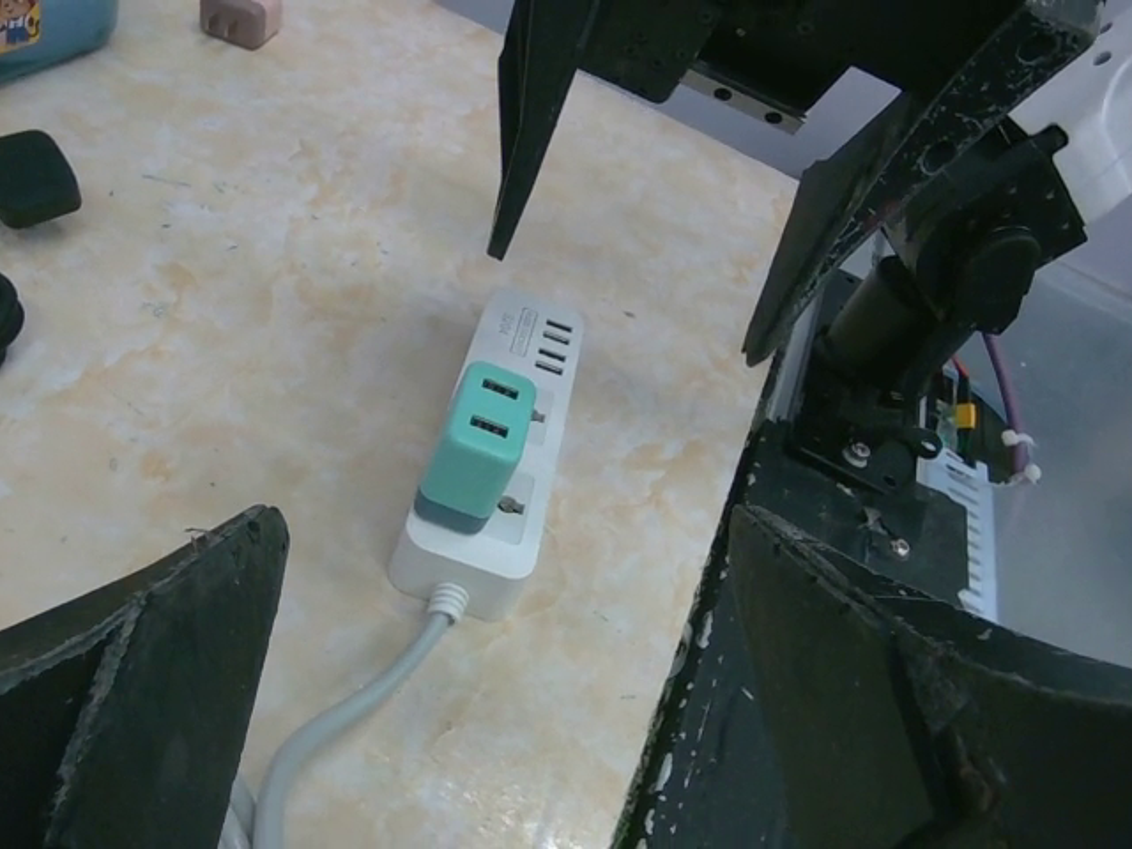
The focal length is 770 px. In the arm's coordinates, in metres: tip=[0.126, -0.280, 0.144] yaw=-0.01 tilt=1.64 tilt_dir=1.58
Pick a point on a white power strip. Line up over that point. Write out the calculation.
White power strip: pixel (531, 335)
Going straight down, the gripper lands at: (400, 769)
Gap right in the picture: about 0.038 m
Gap up in the picture: about 0.185 m
Picture right, in the arm's axes = (cos(yaw), sin(yaw)) = (cos(-0.01), sin(-0.01)) = (1.000, -0.010)
Picture up, in the arm's axes = (-sin(yaw), cos(yaw)) = (0.010, 1.000)
Move = gap right * picture right + gap up * picture up = 0.038 * (1.000, -0.010) + 0.185 * (0.010, 1.000) = (0.040, 0.185) m
New position = tip + move = (0.126, -0.280) + (0.040, 0.185) = (0.166, -0.095) m
Length of the move = sqrt(0.040^2 + 0.185^2) = 0.189 m
Lined up before moving (within 0.02 m)? 0.189 >= 0.02, so no
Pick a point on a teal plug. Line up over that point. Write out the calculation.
Teal plug: pixel (478, 451)
Going straight down, the gripper lands at: (400, 769)
Gap right in the picture: about 0.006 m
Gap up in the picture: about 0.070 m
Picture right, in the arm's axes = (cos(yaw), sin(yaw)) = (cos(-0.01), sin(-0.01)) = (1.000, -0.010)
Picture up, in the arm's axes = (-sin(yaw), cos(yaw)) = (0.010, 1.000)
Move = gap right * picture right + gap up * picture up = 0.006 * (1.000, -0.010) + 0.070 * (0.010, 1.000) = (0.007, 0.070) m
New position = tip + move = (0.126, -0.280) + (0.007, 0.070) = (0.133, -0.210) m
Length of the move = sqrt(0.007^2 + 0.070^2) = 0.070 m
Lined up before moving (within 0.02 m)? 0.070 >= 0.02, so no
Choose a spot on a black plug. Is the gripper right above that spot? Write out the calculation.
Black plug: pixel (25, 184)
Going straight down, the gripper lands at: (400, 769)
Gap right in the picture: about -0.188 m
Gap up in the picture: about 0.208 m
Picture right, in the arm's axes = (cos(yaw), sin(yaw)) = (cos(-0.01), sin(-0.01)) = (1.000, -0.010)
Picture up, in the arm's axes = (-sin(yaw), cos(yaw)) = (0.010, 1.000)
Move = gap right * picture right + gap up * picture up = -0.188 * (1.000, -0.010) + 0.208 * (0.010, 1.000) = (-0.186, 0.210) m
New position = tip + move = (0.126, -0.280) + (-0.186, 0.210) = (-0.060, -0.070) m
Length of the move = sqrt((-0.186)^2 + 0.210^2) = 0.281 m
Lined up (within 0.02 m)? 0.281 >= 0.02, so no
